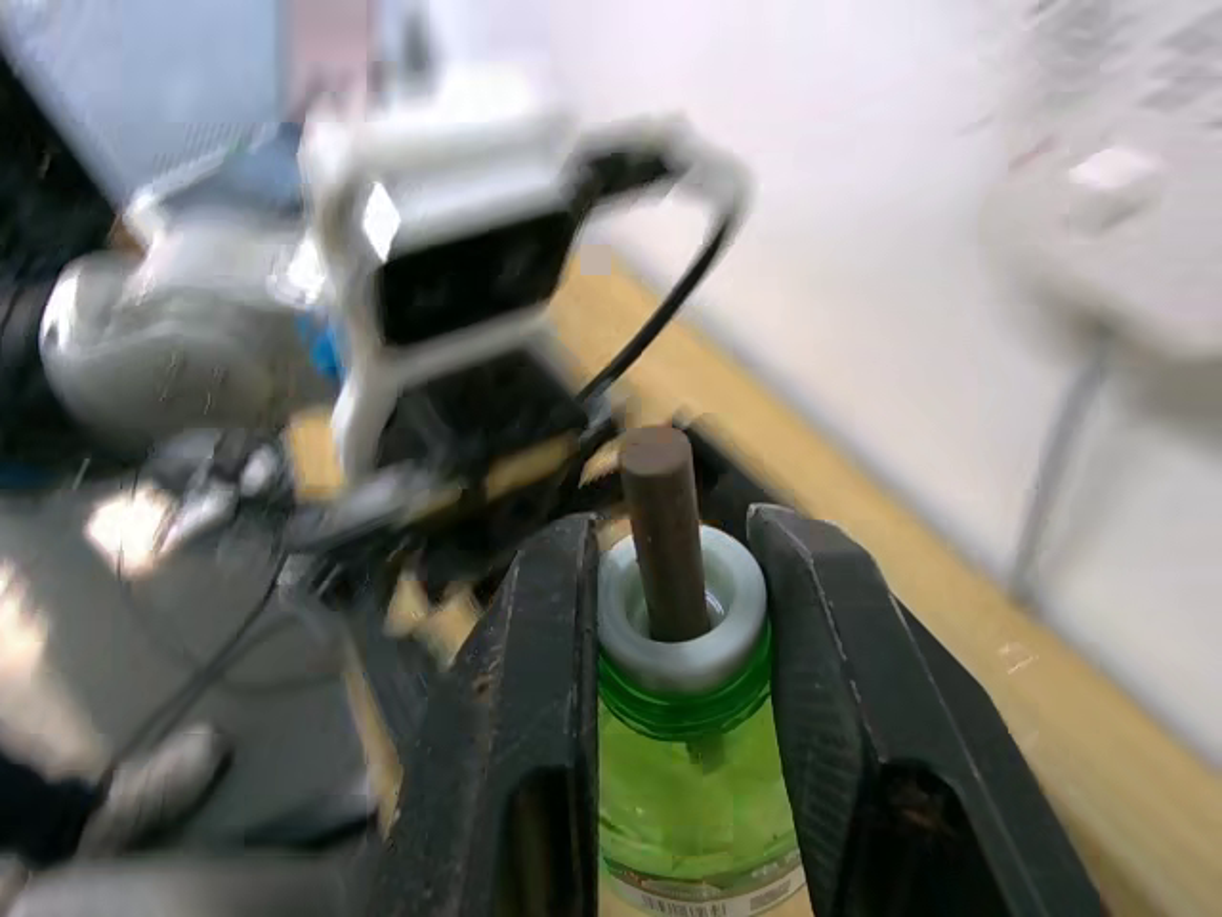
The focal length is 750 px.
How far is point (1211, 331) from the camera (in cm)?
17.8
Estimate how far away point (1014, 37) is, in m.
0.190
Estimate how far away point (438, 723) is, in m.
0.065
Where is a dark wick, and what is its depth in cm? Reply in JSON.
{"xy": [665, 530], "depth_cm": 8.1}
